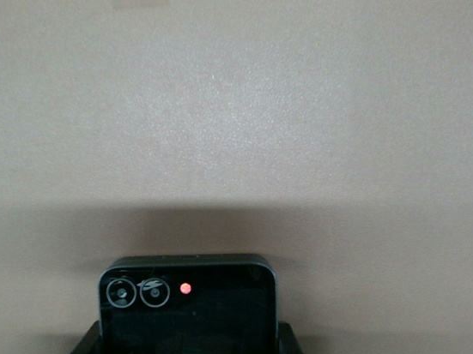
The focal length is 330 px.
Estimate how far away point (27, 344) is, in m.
0.15
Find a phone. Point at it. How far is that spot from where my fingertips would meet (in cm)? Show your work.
Where the fingertips would meet: pixel (192, 335), depth ≈ 16.4 cm
Phone: pixel (188, 325), depth ≈ 13.4 cm
Forward = object depth − fingertip depth = 13.4 − 16.4 = -3.0 cm
Right of the fingertips ≈ 0.0 cm
Down from the fingertips ≈ -1.6 cm
Total distance = √(forward² + right² + down²) = √((-3.0)² + 0.0² + (-1.6)²) = 3.4 cm
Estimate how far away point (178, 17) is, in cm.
13.1
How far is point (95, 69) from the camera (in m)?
0.13
